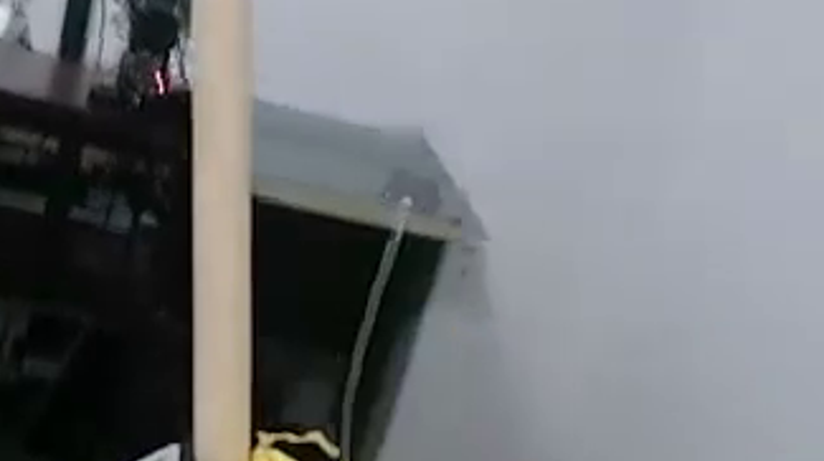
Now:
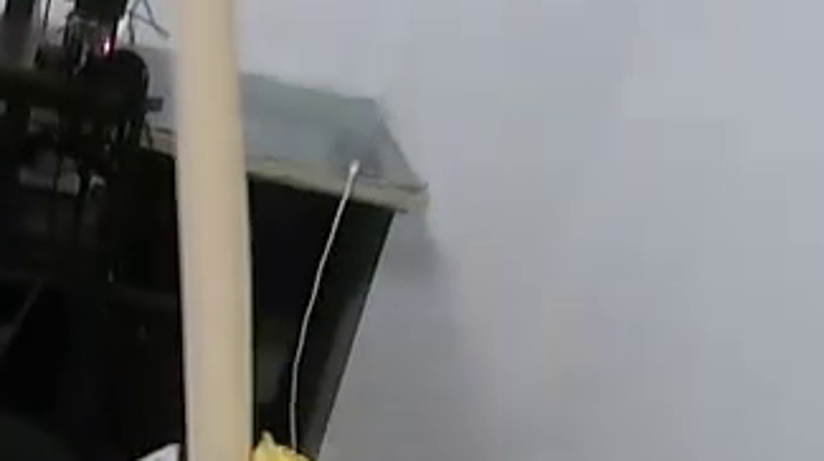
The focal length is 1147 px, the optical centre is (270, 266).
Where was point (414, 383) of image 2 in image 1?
[467, 415]
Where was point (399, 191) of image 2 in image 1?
[447, 223]
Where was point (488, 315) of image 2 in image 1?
[541, 344]
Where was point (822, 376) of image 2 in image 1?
out of view
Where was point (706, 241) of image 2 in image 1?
[768, 264]
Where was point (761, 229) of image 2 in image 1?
out of view
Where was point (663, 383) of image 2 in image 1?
[728, 410]
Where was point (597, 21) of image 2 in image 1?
[646, 43]
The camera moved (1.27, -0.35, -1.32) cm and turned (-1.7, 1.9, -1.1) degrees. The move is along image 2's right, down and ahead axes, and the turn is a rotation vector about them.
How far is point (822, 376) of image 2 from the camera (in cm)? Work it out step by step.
Match in image 1: out of view, so can't triangulate
Depth by eye ≈ 100.3 cm
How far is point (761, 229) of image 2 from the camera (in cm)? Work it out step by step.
Match in image 1: out of view, so can't triangulate
Depth by eye ≈ 112.0 cm
